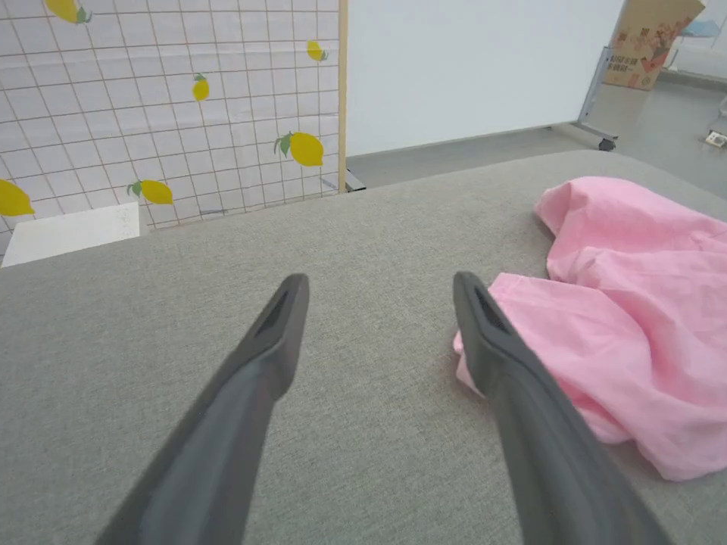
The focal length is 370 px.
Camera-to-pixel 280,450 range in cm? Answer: 19.9
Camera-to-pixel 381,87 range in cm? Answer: 98.7
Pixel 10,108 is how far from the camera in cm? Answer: 55.0
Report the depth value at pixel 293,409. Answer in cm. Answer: 21.6
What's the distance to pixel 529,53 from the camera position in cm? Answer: 113.0
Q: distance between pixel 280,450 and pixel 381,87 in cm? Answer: 98.9
